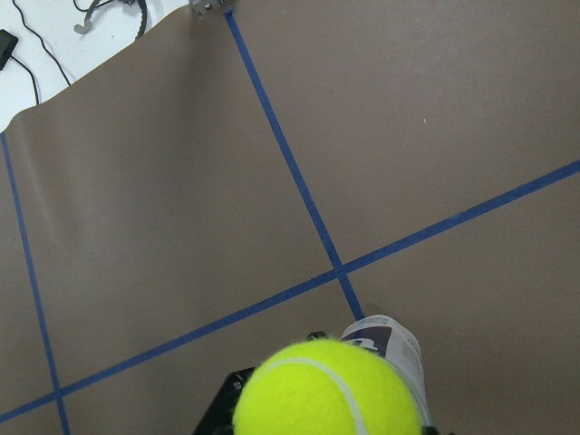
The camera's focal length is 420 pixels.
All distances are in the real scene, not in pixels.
What distance separates the point at (241, 334) from the point at (360, 228)? -> ~17.5 cm
I'd like the distance from the camera to the point at (214, 72). -> ~52.4 cm
Along the viewing direction, how far away is the point at (513, 51)? -> ~41.3 cm
What's the straight distance from the point at (478, 147) over to the point at (214, 72)? -> ~32.2 cm
How far off is the point at (241, 334) from whoever took this picture? -> ~46.2 cm
What's the distance between the point at (513, 51) and the point at (438, 416)? -> ~36.0 cm
What distance separates the point at (360, 228) from the camera? -> ~43.6 cm
Say the depth of the point at (438, 416). -> ~38.7 cm
